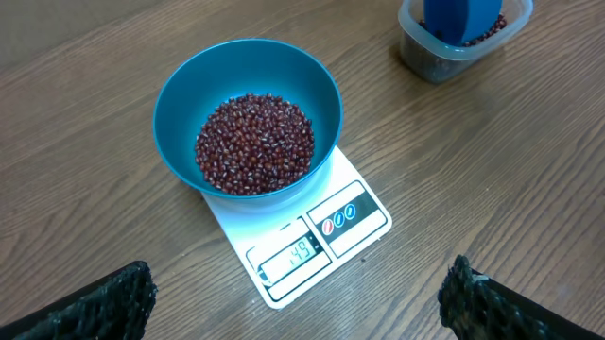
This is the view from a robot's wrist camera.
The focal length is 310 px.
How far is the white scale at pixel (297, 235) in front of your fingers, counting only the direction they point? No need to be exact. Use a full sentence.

Along the gripper's pointing direction, the white scale lies ahead of the fingertips by 178 mm.

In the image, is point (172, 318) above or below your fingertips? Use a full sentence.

In the image, point (172, 318) is below the fingertips.

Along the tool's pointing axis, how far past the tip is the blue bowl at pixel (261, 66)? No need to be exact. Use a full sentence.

For the fingertips to be even with the blue bowl, the arm must advance 271 mm.

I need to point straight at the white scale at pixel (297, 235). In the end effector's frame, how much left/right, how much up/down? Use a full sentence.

Aligning the claw with the white scale at pixel (297, 235) in the gripper frame takes 6 mm to the left and 122 mm down.

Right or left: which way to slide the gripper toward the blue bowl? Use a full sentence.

Horizontally, the blue bowl is offset from the gripper to the left.

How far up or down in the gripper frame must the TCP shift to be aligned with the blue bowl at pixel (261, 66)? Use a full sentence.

For the arm to point straight at the blue bowl at pixel (261, 66), its up/down shift in the gripper frame is 29 mm up.

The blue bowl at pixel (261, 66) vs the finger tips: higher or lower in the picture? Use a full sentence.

The blue bowl at pixel (261, 66) is higher in the picture.

